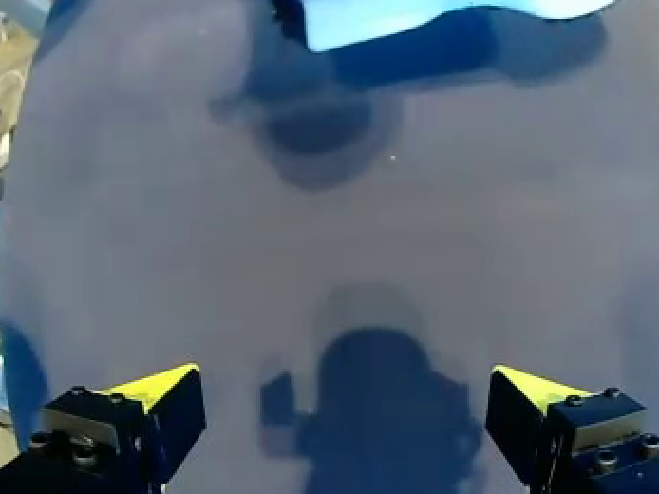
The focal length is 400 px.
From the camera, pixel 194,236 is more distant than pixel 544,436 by 19 cm.
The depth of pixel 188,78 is 29 cm.
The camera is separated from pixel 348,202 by 25 cm.
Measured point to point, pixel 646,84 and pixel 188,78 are 39 cm apart.
